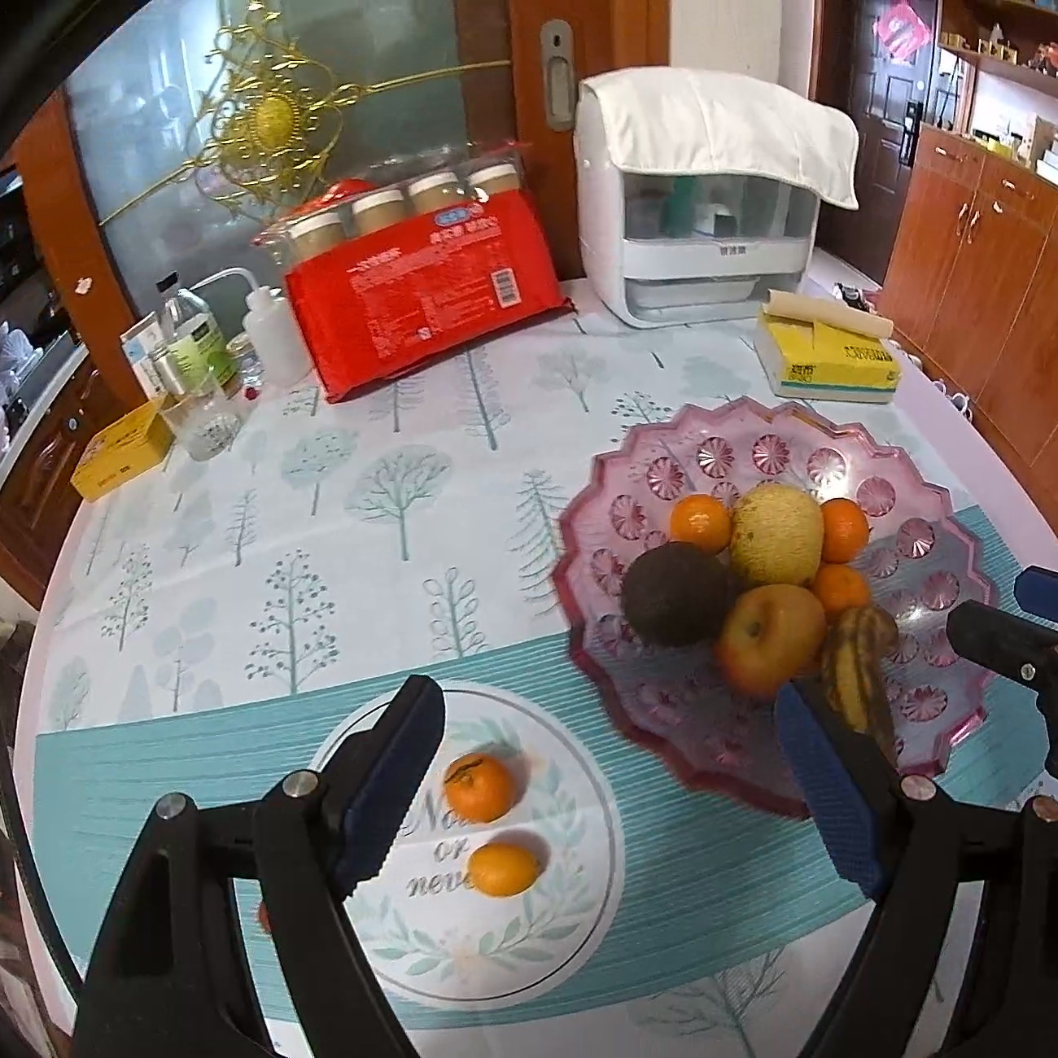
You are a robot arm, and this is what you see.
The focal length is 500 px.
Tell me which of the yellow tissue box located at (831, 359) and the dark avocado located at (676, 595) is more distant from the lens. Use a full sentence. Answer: Of the yellow tissue box located at (831, 359) and the dark avocado located at (676, 595), the more remote from the camera is the yellow tissue box.
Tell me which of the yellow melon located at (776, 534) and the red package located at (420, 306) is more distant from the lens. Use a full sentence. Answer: Of the yellow melon located at (776, 534) and the red package located at (420, 306), the more remote from the camera is the red package.
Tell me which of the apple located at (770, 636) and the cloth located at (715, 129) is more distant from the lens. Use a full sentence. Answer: Of the apple located at (770, 636) and the cloth located at (715, 129), the more remote from the camera is the cloth.
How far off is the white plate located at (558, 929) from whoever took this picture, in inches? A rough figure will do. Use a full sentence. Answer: The distance between the lens and the white plate located at (558, 929) is 8in.
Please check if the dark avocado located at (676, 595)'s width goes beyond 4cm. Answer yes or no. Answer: Yes.
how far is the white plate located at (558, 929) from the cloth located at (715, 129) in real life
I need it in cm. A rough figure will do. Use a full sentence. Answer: The distance from the cloth located at (715, 129) to the white plate located at (558, 929) is 62cm.
